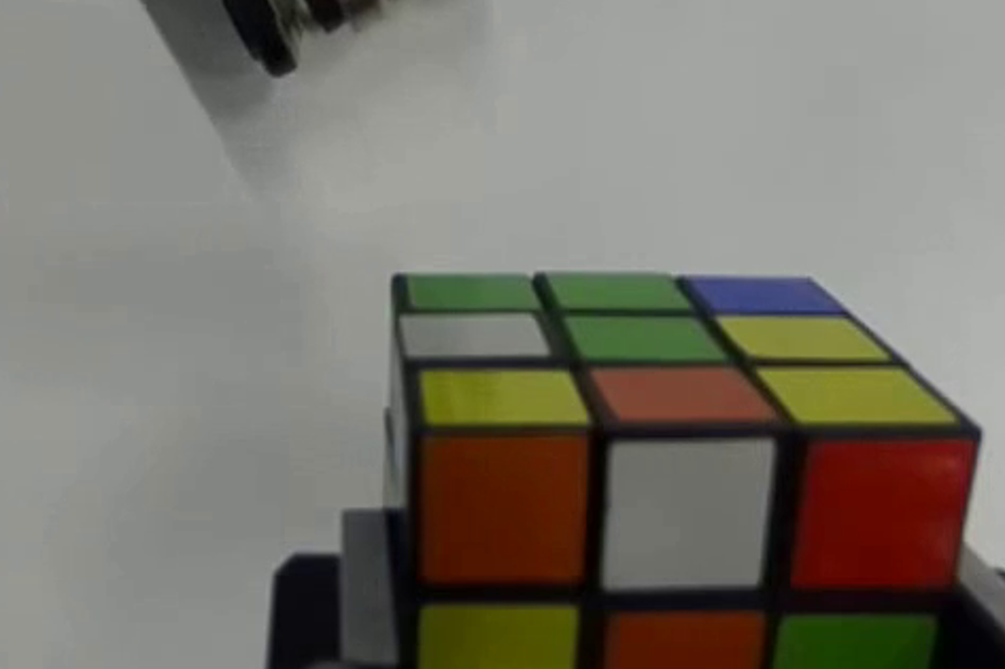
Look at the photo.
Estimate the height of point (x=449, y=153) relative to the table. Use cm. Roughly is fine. 0 centimetres.
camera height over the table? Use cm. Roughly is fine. 25 centimetres.
